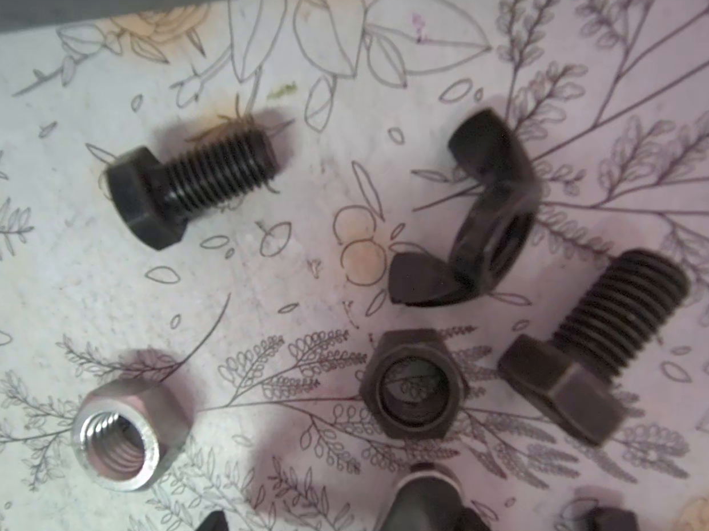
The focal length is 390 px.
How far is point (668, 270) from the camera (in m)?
0.070
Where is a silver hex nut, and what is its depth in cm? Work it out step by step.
Position in the image: (413, 408)
Endpoints: (360, 385), (465, 382)
Apparent size = √((465 - 360)² + (385 - 382)²) = 105 px
Real size ≈ 2.1 cm
Depth = focal length · real size / apparent size = 390 · 2.1 / 105 = 7.8 cm
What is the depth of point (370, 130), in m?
0.084
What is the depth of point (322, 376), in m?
0.096
